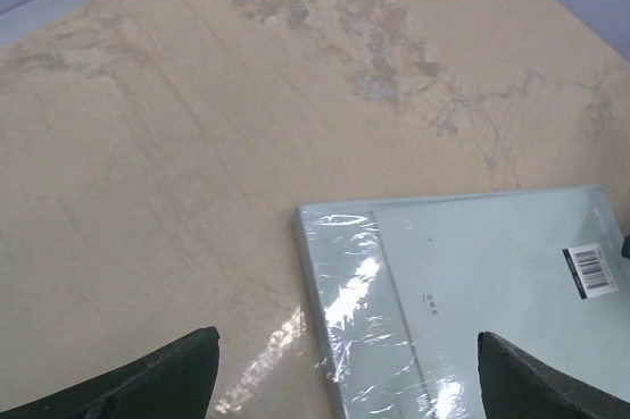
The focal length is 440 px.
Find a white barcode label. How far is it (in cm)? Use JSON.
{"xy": [595, 282], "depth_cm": 27.2}
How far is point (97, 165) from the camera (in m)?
0.215
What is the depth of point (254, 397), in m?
0.203
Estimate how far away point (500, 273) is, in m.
0.249
